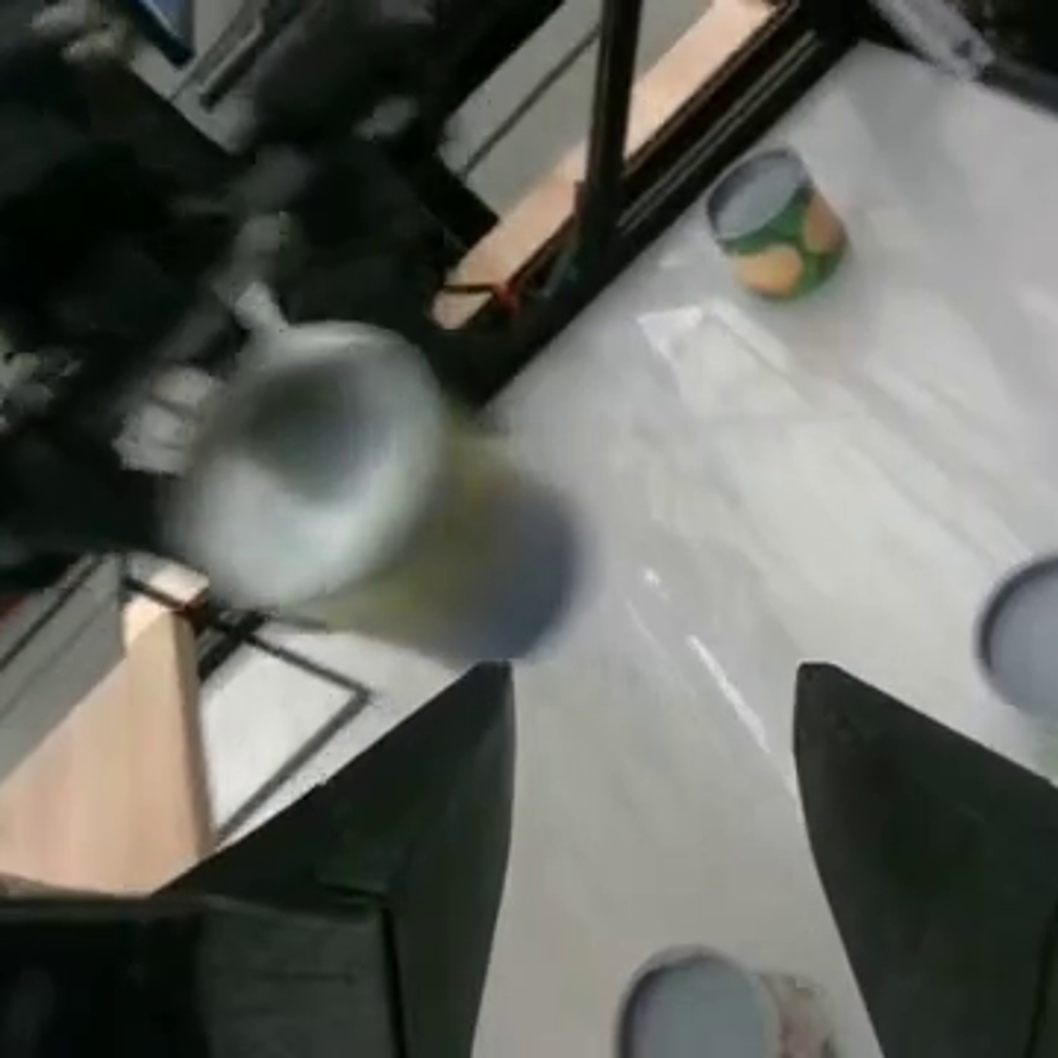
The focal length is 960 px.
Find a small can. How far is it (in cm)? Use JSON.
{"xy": [774, 218], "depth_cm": 50.9}
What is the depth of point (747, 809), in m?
0.420
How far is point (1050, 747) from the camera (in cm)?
35.6
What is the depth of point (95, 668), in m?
2.717
